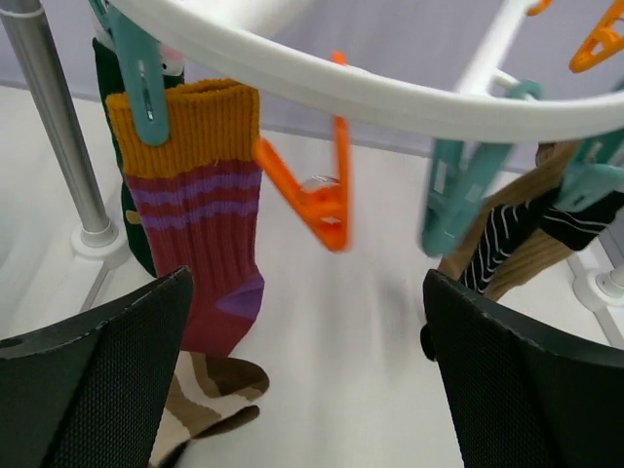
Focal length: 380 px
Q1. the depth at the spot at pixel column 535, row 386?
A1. 7.5 cm

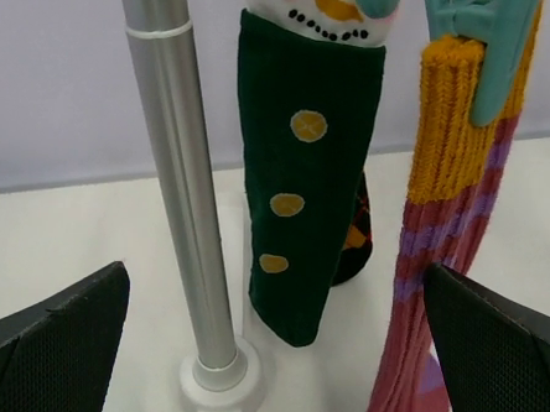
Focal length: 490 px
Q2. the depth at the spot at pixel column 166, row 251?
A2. 44.0 cm

